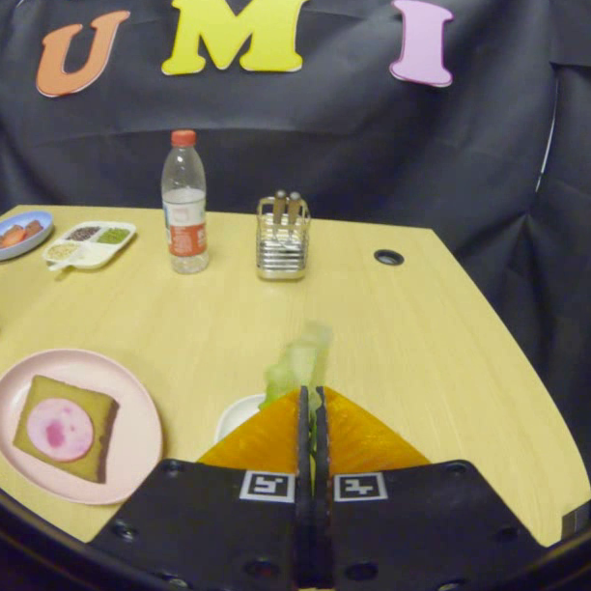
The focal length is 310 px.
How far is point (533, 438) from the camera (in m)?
0.219
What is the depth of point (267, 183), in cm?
77.0
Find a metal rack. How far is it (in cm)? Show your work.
Pixel: (283, 240)
Edge pixels: (257, 234), (308, 236)
Span in pixels = sqrt((308 - 257)^2 + (236 - 234)^2) = 51 px
Actual span: about 7.6 cm
Distance from the camera = focal length * actual span / span in pixels = 310 * 7.6 / 51 = 46.2 cm
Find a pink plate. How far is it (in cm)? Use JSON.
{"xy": [135, 440], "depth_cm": 18.0}
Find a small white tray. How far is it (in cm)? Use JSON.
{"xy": [236, 414], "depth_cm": 24.5}
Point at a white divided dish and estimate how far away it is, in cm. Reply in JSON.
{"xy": [90, 244], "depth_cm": 44.8}
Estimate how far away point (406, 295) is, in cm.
46.4
